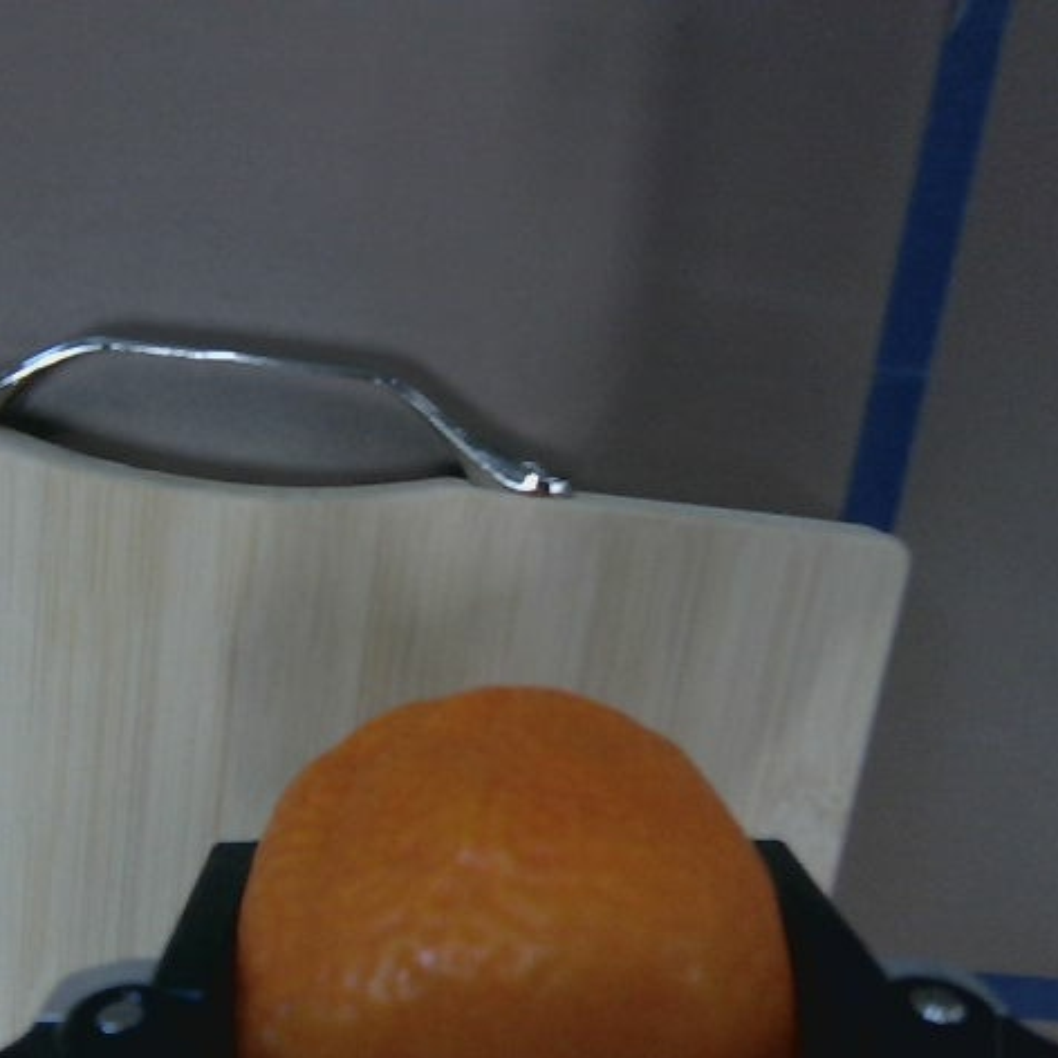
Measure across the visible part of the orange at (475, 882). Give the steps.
True size ≈ 6.4 cm
Edge pixels: (249, 882), (769, 882)
Apparent size = 769 - 249 = 520 px
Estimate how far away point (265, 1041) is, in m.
0.12
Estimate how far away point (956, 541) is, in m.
0.21
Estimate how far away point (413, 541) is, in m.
0.20
